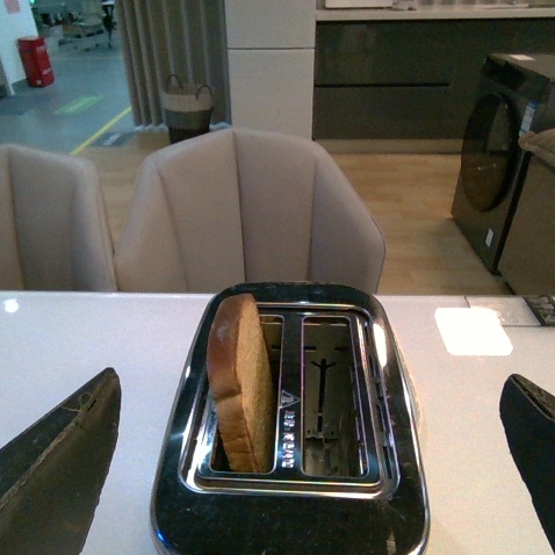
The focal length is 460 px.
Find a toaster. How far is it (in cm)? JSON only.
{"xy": [343, 492], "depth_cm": 24.0}
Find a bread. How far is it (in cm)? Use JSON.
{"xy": [239, 374], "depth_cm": 28.0}
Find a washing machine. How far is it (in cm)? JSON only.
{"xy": [552, 103], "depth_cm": 172.3}
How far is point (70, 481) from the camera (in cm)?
7.9
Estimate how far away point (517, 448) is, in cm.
9.4
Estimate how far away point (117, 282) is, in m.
0.786
